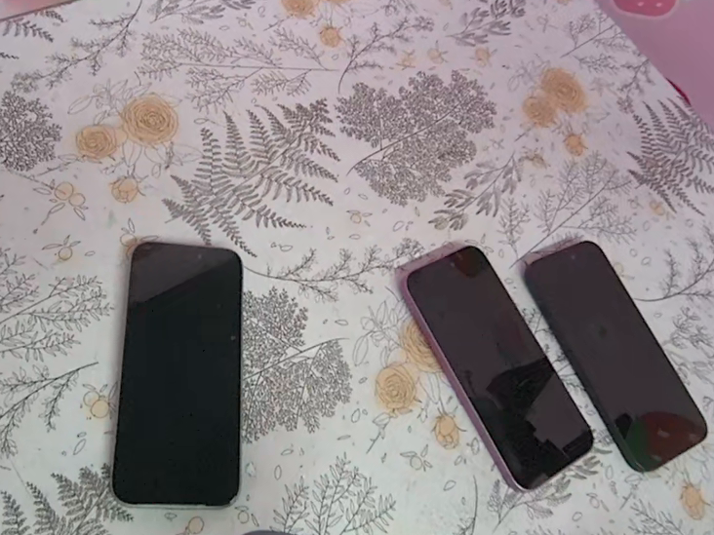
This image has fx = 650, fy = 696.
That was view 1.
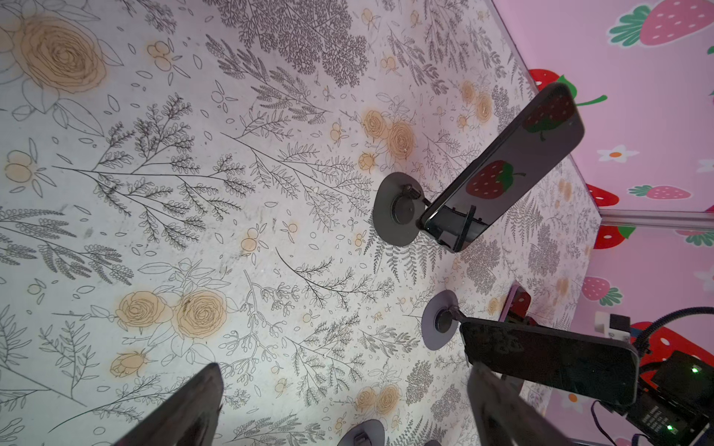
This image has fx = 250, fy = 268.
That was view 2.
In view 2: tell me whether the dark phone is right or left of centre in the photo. Right.
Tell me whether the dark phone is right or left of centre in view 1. Left.
